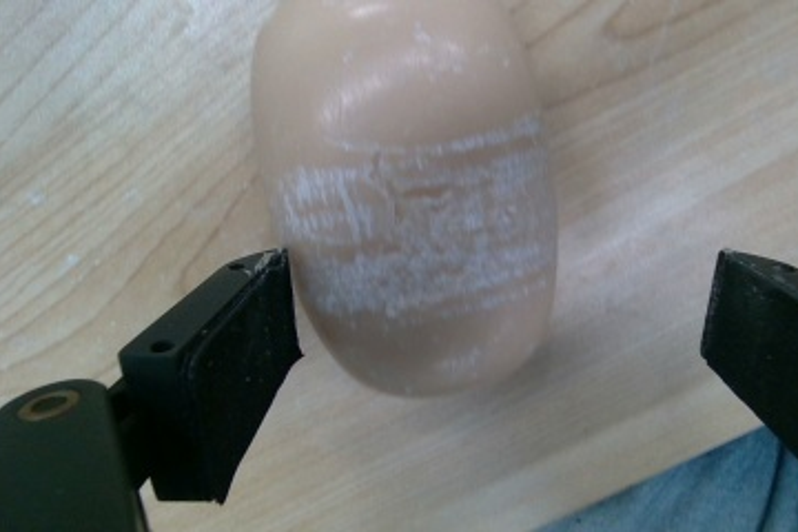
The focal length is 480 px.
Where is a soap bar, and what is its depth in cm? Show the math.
Pixel: (402, 149)
Edge pixels: (269, 197), (553, 197)
Span in pixels = 553 - 269 = 284 px
Physical span ≈ 5.3 cm
Distance from the camera = focal length * physical span / span in pixels = 480 * 5.3 / 284 = 9.0 cm
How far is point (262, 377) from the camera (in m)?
0.083
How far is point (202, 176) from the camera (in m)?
0.111
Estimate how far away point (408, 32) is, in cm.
7.8
